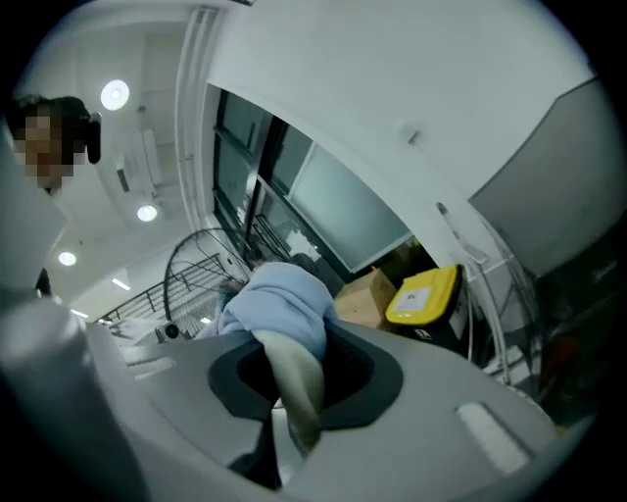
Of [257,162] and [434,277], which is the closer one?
[434,277]

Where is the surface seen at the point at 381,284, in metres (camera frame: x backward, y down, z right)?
(-1.050, 0.293, 0.542)

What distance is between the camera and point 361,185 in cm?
117.8

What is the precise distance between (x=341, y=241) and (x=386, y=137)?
107.8 cm

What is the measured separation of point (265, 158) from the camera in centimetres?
168.5

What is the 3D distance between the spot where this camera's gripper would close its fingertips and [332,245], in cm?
158.0

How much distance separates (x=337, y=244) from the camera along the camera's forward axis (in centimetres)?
161.8

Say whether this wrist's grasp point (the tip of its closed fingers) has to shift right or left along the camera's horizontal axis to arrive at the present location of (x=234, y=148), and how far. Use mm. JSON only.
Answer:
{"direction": "left", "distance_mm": 1250}

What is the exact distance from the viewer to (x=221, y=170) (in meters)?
2.91

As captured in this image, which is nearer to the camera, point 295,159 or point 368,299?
point 368,299

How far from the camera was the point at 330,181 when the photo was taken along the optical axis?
1348mm

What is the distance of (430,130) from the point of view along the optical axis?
475mm

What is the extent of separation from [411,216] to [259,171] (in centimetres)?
185.1

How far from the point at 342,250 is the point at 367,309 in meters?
0.75

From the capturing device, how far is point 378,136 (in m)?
0.65

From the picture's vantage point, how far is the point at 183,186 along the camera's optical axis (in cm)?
288.4

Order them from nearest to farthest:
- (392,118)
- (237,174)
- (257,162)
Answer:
(392,118), (257,162), (237,174)

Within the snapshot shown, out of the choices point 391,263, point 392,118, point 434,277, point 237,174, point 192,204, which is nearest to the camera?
point 392,118

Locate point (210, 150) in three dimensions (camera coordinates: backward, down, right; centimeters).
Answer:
(-255.2, -211.4, -221.2)

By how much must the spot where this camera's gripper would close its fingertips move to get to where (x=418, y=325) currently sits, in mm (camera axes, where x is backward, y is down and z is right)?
(-447, 314, 511)

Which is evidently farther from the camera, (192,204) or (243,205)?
(192,204)

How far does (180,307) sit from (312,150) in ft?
15.16

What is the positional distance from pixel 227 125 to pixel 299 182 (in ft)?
7.30

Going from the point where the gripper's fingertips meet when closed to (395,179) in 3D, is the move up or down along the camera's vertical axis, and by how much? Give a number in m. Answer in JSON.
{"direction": "up", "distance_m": 0.414}

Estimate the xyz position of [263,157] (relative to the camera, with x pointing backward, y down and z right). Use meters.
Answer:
(-1.651, -1.119, -0.597)

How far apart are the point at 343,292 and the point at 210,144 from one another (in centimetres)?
375.9

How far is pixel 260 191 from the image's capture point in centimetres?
208.7
